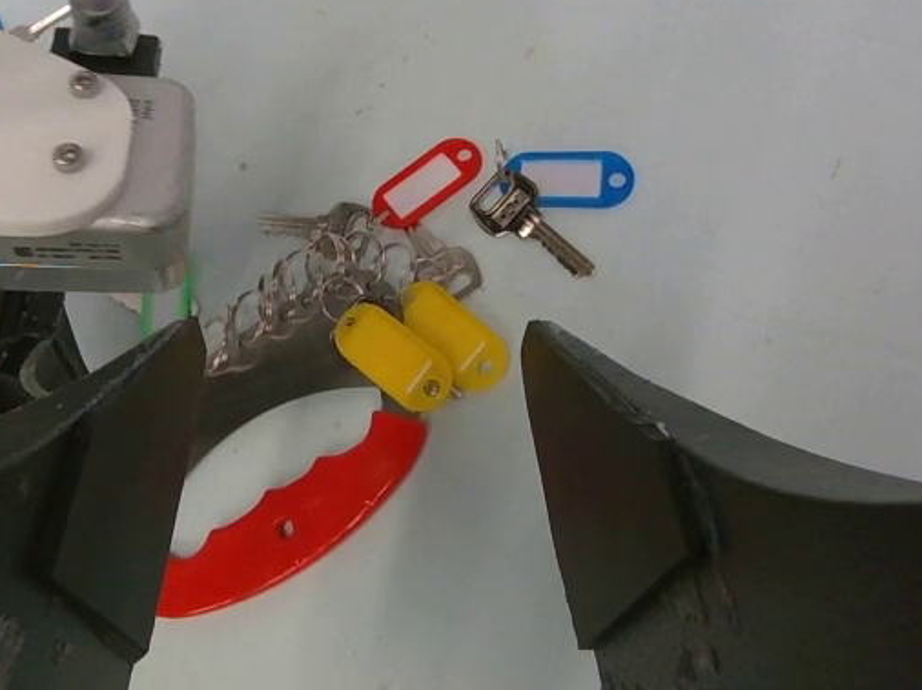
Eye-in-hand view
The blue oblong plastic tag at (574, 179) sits 26.3 cm from the camera.
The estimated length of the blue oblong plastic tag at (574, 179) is 3.6 cm.
